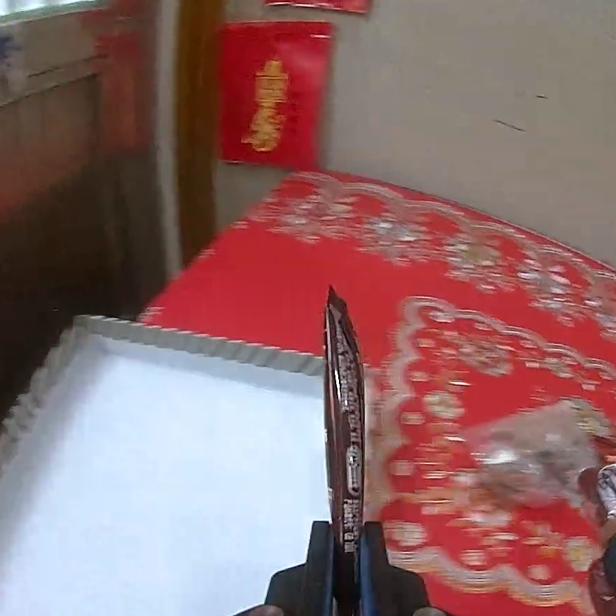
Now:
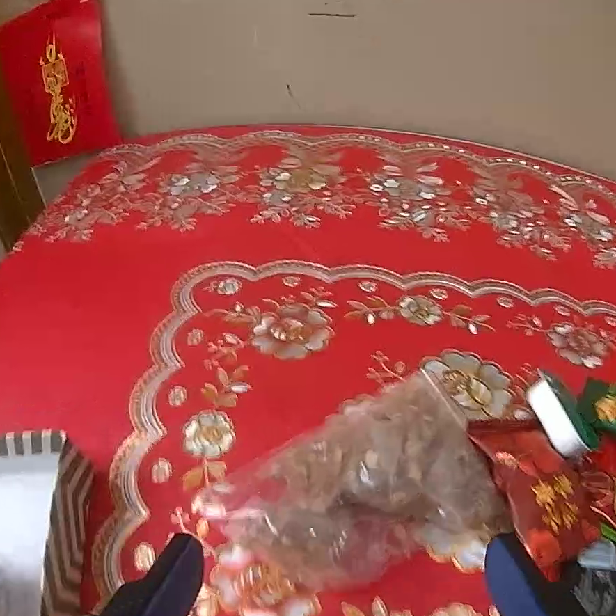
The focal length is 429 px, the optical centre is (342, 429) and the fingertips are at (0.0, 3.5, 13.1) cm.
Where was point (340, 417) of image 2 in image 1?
[522, 415]
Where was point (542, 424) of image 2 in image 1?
out of view
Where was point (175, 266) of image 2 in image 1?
[395, 289]
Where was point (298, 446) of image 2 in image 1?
[503, 423]
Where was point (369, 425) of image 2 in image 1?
[546, 420]
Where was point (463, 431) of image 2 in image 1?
[589, 439]
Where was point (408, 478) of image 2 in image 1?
[568, 453]
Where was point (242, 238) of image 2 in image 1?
[442, 285]
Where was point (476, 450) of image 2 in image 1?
[595, 450]
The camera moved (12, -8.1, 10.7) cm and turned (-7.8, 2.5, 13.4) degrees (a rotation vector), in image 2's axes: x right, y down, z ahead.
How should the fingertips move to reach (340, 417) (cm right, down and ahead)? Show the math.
Match in image 1: (522, 415)
Lens distortion: too large to triangulate
Depth: about 21.7 cm
Right of the camera = (x - centre x) * depth / focal length = (340 - 342) * 21.7 / 429 = -0.1 cm
Down from the camera = (y - centre y) * depth / focal length = (417 - 429) * 21.7 / 429 = -0.6 cm
Offset = (right, down, depth) - fingertips = (-0.1, -0.6, 21.7) - (0.0, 3.5, 13.1) = (-0.1, -4.1, 8.6) cm
Between the fingers? no
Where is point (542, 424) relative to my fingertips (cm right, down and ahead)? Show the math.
Match in image 1: out of view, so can't triangulate
Depth: about 21.4 cm
Right of the camera: about 10.8 cm
Down from the camera: about -0.2 cm
Offset = (right, down, depth) - fingertips = (10.8, -0.2, 21.4) - (0.0, 3.5, 13.1) = (10.8, -3.7, 8.3) cm
Between the fingers? no
